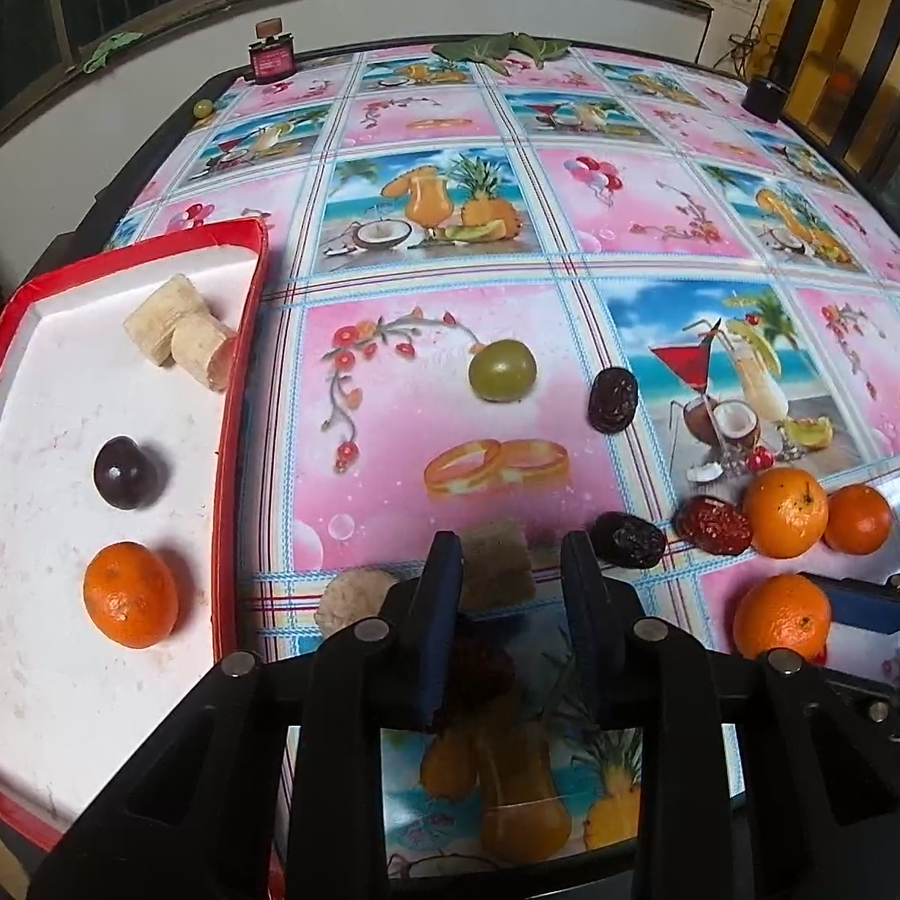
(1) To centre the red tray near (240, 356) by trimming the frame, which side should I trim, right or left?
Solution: right
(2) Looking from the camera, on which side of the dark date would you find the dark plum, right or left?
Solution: left
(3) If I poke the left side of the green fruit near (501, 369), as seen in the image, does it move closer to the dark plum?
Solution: no
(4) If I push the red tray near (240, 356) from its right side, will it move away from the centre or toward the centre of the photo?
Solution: away from the centre
